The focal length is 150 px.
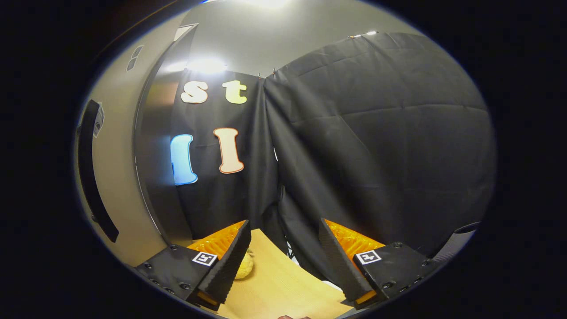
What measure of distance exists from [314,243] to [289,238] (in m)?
0.185

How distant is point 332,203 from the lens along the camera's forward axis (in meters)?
0.636

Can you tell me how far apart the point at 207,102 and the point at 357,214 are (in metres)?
1.102

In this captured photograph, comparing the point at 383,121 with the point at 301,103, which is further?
the point at 301,103

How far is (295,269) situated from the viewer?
409 millimetres

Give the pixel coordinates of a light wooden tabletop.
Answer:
[274, 283]

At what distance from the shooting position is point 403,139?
392 millimetres

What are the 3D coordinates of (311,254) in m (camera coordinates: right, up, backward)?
(0.162, -0.633, -0.684)

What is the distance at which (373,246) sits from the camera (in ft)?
0.249

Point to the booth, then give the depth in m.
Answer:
(376,141), 0.480 m

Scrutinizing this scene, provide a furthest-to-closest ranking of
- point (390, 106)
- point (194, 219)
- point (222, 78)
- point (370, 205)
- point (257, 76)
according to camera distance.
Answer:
point (257, 76)
point (222, 78)
point (194, 219)
point (370, 205)
point (390, 106)

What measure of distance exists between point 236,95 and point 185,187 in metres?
0.776

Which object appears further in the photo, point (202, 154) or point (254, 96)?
point (254, 96)

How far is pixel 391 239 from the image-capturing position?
402 millimetres

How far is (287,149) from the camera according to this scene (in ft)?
2.682

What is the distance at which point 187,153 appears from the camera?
596mm

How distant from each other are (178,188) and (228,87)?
0.833m

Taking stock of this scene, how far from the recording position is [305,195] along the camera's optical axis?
0.722m

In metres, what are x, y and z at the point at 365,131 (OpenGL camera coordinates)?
(0.339, 0.150, -0.511)
